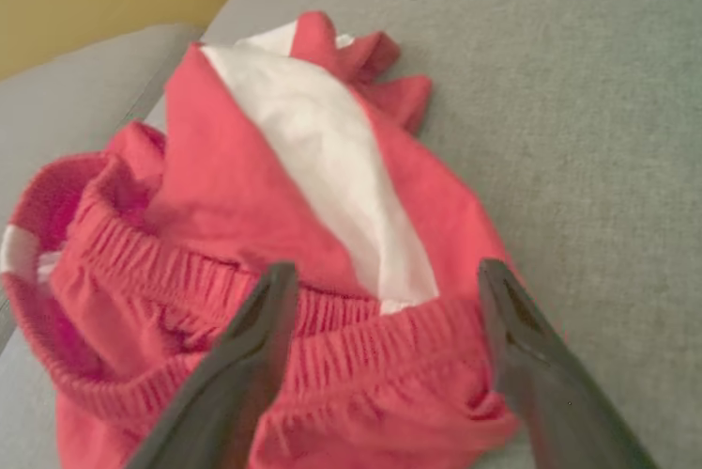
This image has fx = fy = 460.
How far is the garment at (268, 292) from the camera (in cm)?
13.5
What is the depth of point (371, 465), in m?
0.11
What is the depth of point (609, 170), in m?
0.15
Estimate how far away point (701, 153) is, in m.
0.14
